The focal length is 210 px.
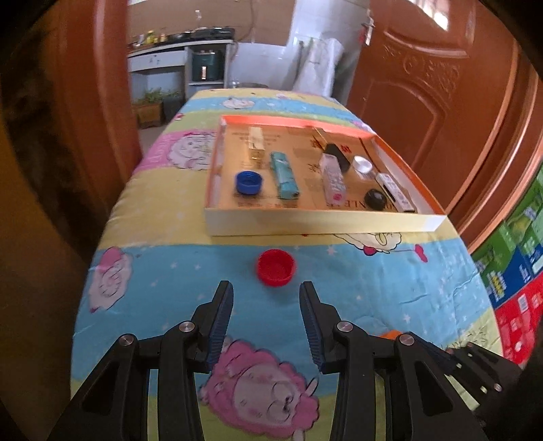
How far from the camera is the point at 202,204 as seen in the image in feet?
0.68

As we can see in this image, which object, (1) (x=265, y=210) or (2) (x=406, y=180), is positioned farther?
(2) (x=406, y=180)

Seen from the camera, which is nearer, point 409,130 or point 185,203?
point 185,203

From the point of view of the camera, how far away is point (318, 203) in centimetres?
22.6

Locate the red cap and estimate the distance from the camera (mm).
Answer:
[276,267], 166 mm

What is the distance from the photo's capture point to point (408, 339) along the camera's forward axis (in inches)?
2.45

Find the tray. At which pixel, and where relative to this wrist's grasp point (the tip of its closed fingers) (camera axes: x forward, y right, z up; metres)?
(319,222), offset (0.054, 0.047, 0.043)

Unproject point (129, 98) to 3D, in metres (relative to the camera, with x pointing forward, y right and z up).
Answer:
(0.202, -0.194, 0.188)

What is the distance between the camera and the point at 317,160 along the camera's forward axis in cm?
28.7

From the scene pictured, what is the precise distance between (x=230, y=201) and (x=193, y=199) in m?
0.04

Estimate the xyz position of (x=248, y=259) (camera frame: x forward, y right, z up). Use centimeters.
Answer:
(17.4, -1.6, -2.3)

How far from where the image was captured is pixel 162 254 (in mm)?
165

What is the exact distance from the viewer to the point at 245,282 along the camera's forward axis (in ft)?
0.53

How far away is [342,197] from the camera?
0.22 meters

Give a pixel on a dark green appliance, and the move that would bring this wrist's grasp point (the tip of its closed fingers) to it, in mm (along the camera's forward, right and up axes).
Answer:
(205, 64), offset (1087, -500, 1371)

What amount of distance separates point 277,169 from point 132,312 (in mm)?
209

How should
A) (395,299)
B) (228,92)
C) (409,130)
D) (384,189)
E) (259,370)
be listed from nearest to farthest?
(259,370)
(395,299)
(384,189)
(228,92)
(409,130)

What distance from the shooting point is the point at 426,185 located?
1.873ft

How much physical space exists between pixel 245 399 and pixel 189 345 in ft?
0.25

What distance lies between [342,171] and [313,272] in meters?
0.17
